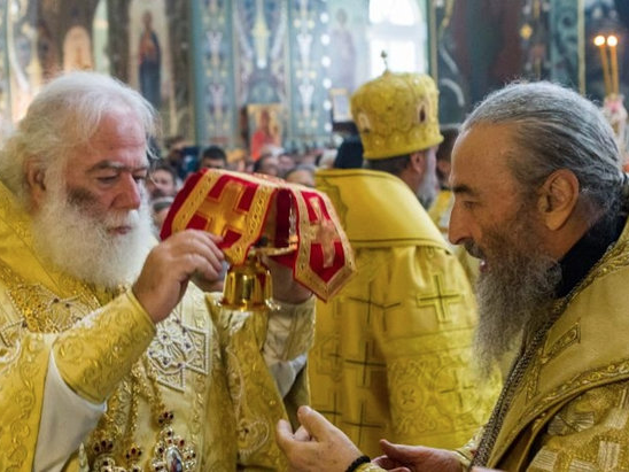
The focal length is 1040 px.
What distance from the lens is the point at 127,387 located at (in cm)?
269

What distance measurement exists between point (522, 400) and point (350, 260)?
599 millimetres

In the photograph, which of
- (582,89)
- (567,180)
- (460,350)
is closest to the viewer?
(567,180)

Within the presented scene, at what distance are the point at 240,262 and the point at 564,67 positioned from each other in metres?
12.9

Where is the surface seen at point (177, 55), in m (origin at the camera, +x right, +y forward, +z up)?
(-2.48, 18.82, 3.26)

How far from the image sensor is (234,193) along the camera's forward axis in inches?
96.5

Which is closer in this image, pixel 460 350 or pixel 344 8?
pixel 460 350

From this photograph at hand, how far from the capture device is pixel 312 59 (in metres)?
20.5

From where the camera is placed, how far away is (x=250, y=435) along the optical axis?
2.87 metres

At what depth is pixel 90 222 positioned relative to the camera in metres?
2.69

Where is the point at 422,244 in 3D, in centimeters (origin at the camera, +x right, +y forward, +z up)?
(41, 395, -3)

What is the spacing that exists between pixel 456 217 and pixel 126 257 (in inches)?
36.5

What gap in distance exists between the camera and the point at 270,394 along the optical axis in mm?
2860

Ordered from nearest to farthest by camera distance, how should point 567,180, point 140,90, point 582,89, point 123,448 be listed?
point 567,180 → point 123,448 → point 582,89 → point 140,90

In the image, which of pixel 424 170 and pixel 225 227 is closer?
pixel 225 227

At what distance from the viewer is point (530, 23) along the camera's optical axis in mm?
14579

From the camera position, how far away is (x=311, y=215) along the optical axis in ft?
8.09

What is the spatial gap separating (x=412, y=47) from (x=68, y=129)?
21.7 m

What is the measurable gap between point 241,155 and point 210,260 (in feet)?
52.5

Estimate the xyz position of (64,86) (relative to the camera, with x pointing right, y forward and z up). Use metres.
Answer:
(-0.67, 2.78, 0.40)

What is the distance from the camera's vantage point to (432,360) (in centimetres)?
389

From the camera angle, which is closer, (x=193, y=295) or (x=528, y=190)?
(x=528, y=190)

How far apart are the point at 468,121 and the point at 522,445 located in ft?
2.38
